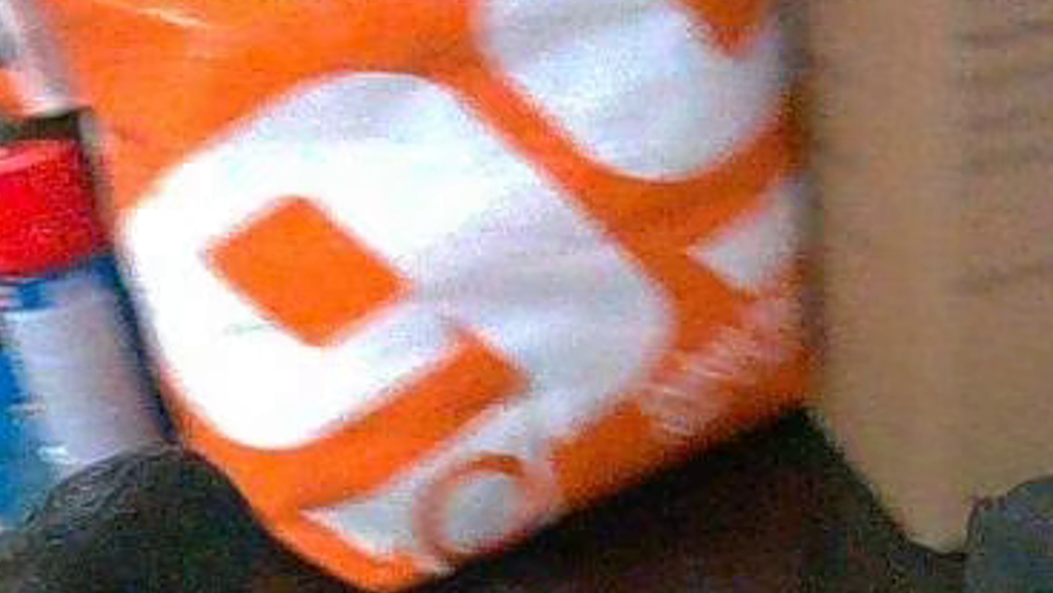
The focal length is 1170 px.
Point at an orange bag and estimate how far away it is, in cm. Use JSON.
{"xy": [424, 35], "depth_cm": 41.8}
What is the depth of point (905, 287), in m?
0.457
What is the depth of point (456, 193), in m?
0.442
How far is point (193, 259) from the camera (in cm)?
44.8
